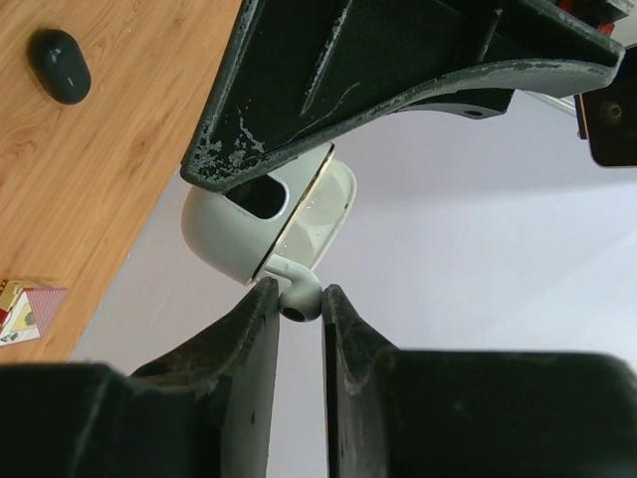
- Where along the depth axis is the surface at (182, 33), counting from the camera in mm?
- 528 mm
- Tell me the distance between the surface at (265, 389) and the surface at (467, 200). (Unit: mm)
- 724 mm
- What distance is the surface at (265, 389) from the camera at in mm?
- 115 mm
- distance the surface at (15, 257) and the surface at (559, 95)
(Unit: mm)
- 472 mm
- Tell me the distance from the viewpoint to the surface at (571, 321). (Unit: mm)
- 753 mm
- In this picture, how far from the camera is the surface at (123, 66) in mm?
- 442 mm
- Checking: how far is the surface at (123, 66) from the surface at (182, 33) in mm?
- 120 mm
